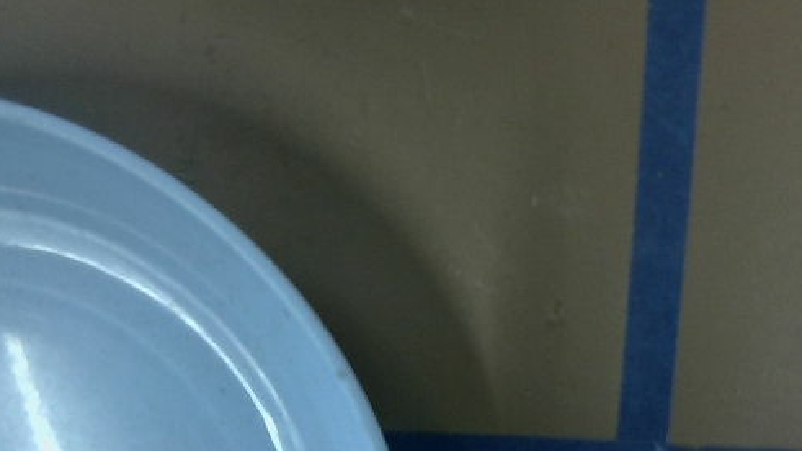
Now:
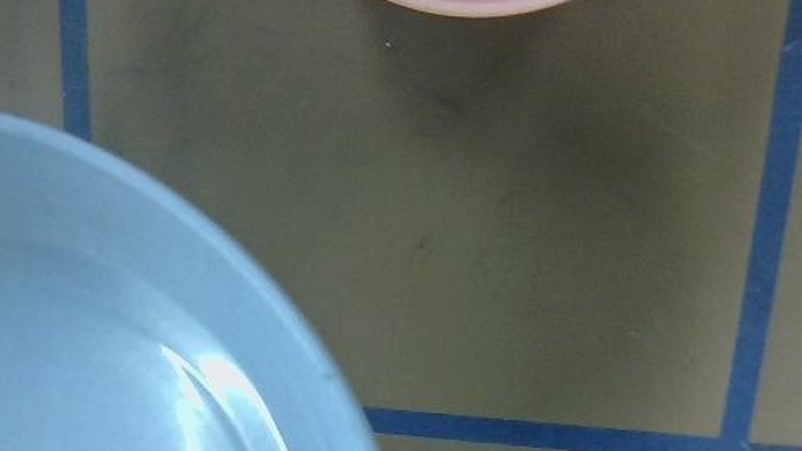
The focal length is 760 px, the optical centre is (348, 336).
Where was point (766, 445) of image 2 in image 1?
[699, 450]
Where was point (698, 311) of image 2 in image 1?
[565, 228]
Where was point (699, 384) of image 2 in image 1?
[578, 353]
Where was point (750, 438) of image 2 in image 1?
[670, 440]
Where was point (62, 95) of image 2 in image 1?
out of view
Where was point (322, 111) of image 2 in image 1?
out of view
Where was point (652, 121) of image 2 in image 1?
out of view
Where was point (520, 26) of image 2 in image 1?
out of view
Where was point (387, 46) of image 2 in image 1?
out of view
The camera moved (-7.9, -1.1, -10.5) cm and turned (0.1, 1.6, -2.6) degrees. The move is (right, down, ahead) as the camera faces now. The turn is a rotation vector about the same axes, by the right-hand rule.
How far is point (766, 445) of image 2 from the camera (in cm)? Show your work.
In image 1: (699, 450)
Lens distortion: small
Corrected for the turn = (699, 450) rotated by (-0.1, -1.6, 2.6) degrees = (668, 465)
Shift in x = 668 - 766 = -98 px
Pixels from centre = 668 - 348 = 320 px
Depth = (focal length × move right - pixels from centre × move ahead) / shift = (760 × (-7.9) - 320 × (-10.5)) / (-98) = (-6004 - (-3360)) / (-98) = -2644 / (-98) = 27.0 cm
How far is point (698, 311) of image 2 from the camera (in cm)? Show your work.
In image 1: (565, 228)
Lens distortion: small
Corrected for the turn = (565, 228) rotated by (-0.1, -1.6, 2.6) degrees = (547, 240)
Shift in x = 547 - 698 = -151 px
Pixels from centre = 547 - 348 = 199 px
Depth = (focal length × move right - pixels from centre × move ahead) / shift = (760 × (-7.9) - 199 × (-10.5)) / (-151) = (-6004 - (-2089.5)) / (-151) = -3914.5 / (-151) = 25.9 cm
